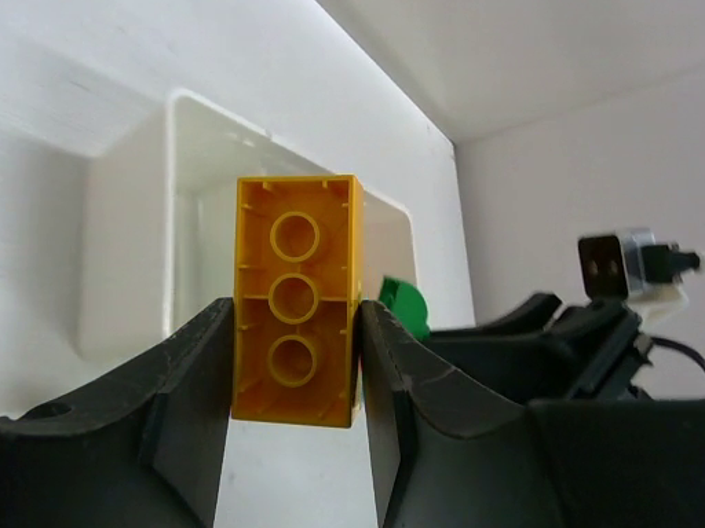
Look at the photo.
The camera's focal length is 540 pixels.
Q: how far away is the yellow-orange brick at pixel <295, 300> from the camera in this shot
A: 5.5 in.
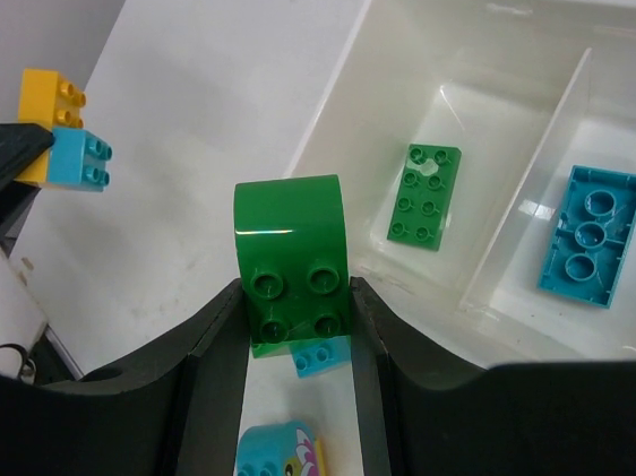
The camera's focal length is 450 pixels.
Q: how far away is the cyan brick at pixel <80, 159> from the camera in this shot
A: 9.7 in.
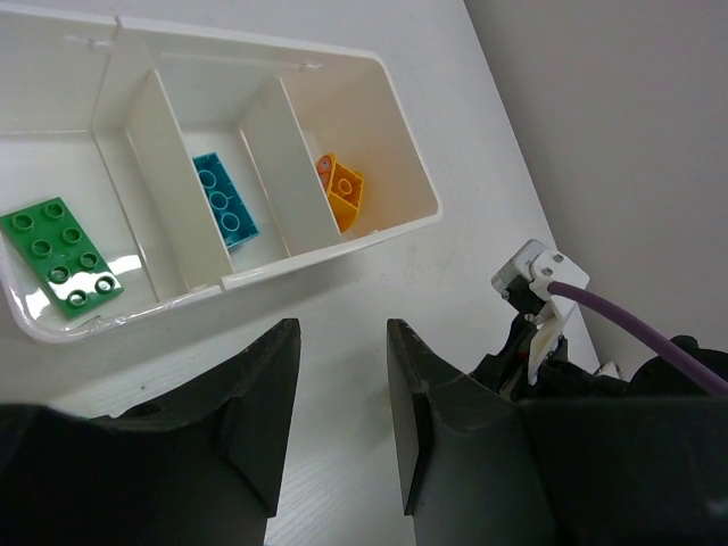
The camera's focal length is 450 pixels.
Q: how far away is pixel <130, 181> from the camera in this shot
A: 11.2 in.
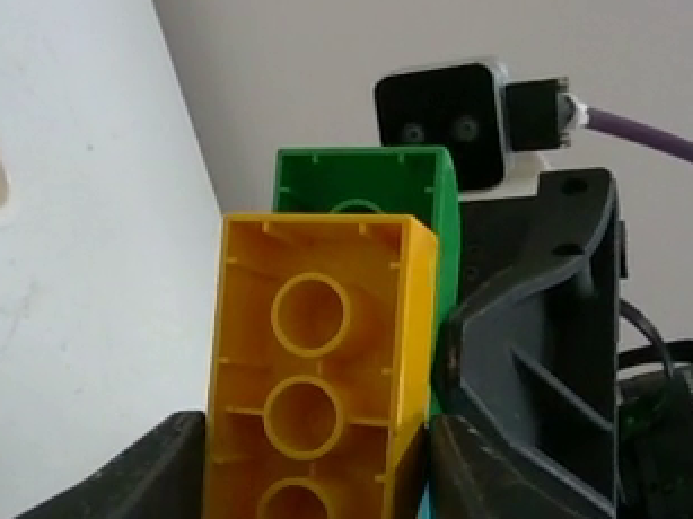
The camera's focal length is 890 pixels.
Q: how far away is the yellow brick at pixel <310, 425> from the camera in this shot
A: 5.3 in.
